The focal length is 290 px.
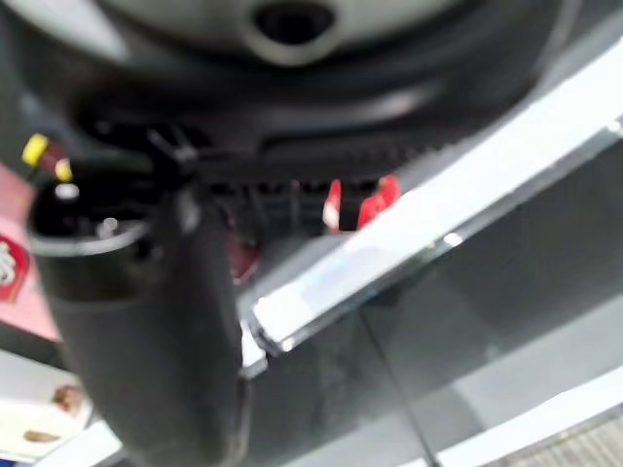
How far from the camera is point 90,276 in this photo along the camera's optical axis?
0.161 feet

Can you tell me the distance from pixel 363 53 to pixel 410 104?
11mm

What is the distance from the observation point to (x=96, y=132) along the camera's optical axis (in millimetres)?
49

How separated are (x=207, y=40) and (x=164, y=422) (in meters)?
0.077

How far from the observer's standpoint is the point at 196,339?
6.4cm

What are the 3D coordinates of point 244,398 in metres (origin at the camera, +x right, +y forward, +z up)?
(-0.019, 0.086, -0.045)

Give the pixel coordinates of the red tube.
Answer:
[363,203]

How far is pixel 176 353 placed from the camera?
0.201 ft

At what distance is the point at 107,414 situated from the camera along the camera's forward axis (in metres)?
0.066

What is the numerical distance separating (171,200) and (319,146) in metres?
0.029

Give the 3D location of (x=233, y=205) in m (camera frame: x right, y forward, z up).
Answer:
(-0.018, 0.070, 0.009)

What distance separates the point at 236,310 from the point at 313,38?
6.6cm

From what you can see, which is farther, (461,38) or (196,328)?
(196,328)

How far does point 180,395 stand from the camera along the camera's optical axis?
0.213ft

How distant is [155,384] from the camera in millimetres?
62

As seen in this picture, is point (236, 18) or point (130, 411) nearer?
point (236, 18)

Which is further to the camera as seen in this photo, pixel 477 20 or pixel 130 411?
pixel 130 411

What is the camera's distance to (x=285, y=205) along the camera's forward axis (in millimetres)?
73
